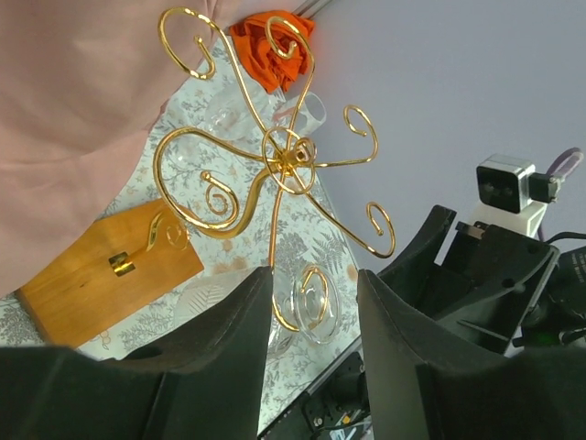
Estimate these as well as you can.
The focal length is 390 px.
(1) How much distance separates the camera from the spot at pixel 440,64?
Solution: 78.8 cm
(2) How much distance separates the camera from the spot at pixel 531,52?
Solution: 69.0 cm
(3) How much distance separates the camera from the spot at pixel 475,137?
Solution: 77.7 cm
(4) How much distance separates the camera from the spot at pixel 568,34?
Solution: 65.1 cm
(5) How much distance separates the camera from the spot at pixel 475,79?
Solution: 75.5 cm
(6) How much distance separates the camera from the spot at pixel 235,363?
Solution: 8.2 cm
